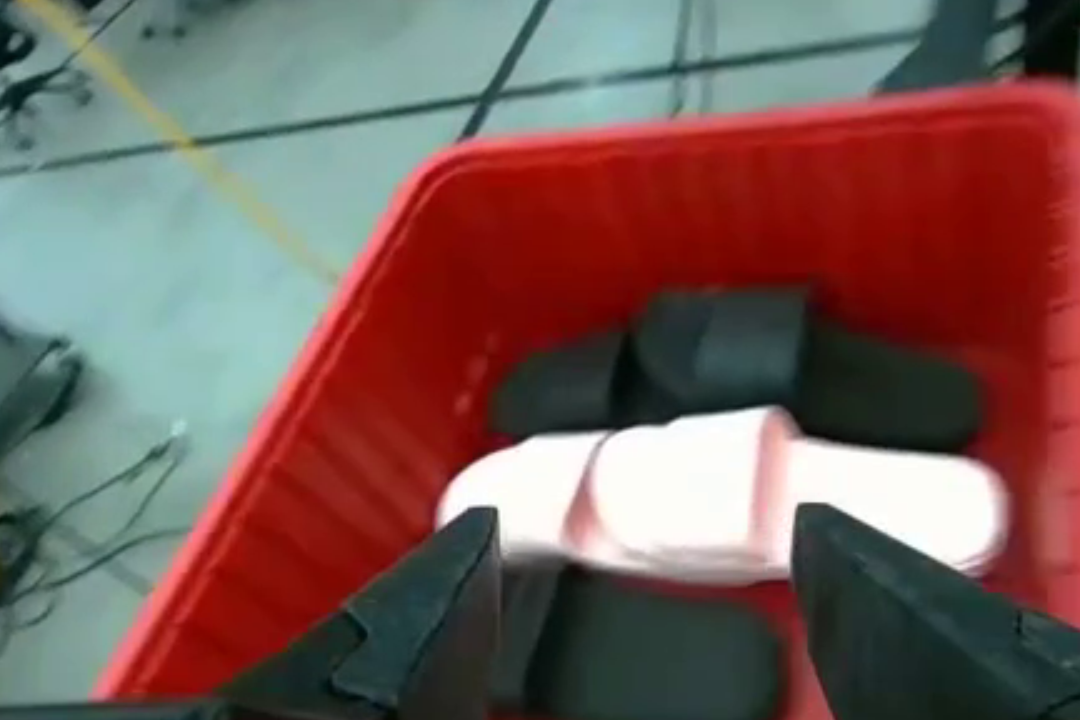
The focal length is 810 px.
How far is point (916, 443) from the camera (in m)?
0.517
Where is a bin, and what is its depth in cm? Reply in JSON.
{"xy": [921, 203], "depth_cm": 50.3}
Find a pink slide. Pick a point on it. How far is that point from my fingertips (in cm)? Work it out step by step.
Where the fingertips would meet: pixel (649, 532), depth ~ 11.0 cm
Pink slide: pixel (663, 503), depth ~ 50.9 cm
Ahead = object depth - fingertip depth = 50.9 - 11.0 = 39.9 cm
Right of the fingertips ~ 4.6 cm
Down from the fingertips ~ 5.2 cm
Total distance = sqrt(ahead**2 + right**2 + down**2) = sqrt(39.9**2 + 4.6**2 + 5.2**2) = 40.5 cm
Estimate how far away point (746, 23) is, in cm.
250.7
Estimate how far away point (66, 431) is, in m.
2.457
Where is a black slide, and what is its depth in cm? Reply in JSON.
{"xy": [626, 658], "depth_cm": 49.2}
